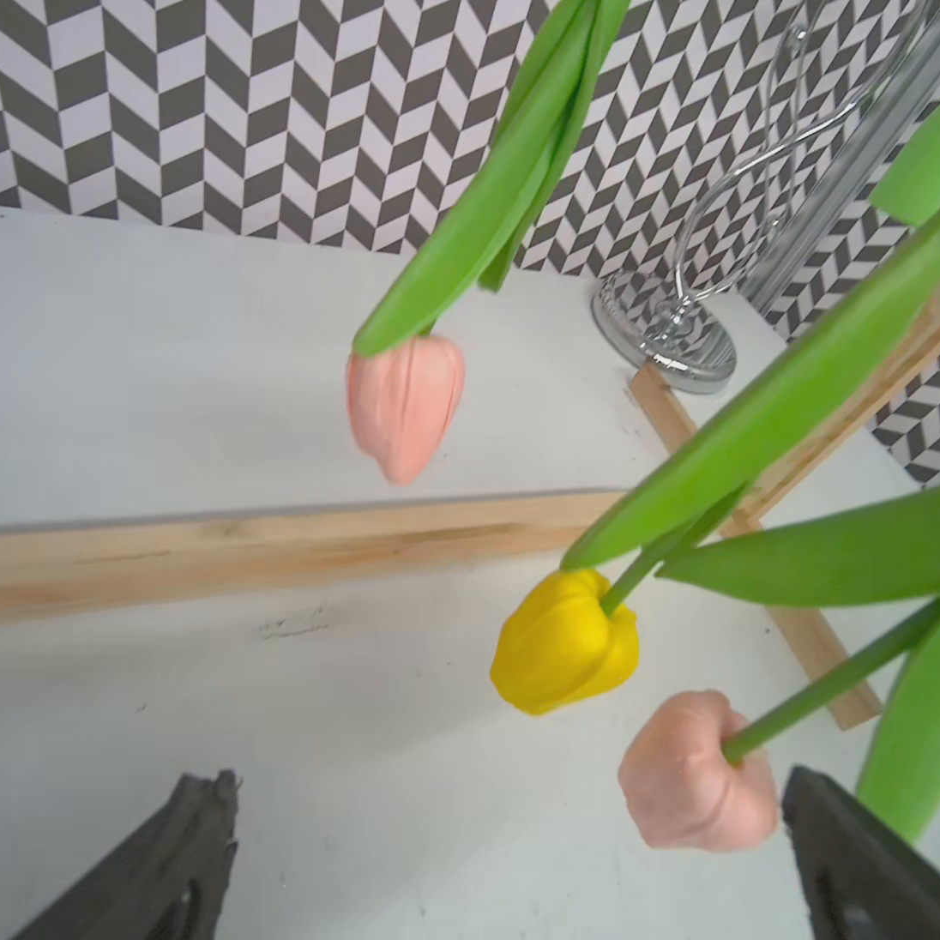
the yellow tulip side-to-side offset - right 3 cm
